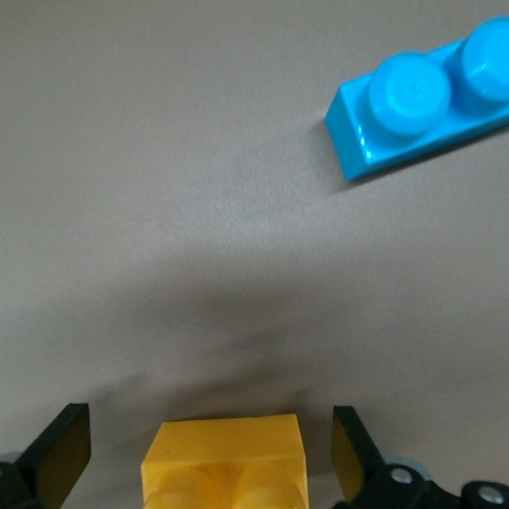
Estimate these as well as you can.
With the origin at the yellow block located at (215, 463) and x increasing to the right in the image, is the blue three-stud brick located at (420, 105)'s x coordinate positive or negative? Positive.
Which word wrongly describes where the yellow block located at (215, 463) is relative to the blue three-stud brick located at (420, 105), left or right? Right.
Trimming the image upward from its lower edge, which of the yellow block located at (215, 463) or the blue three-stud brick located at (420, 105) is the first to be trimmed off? The yellow block.
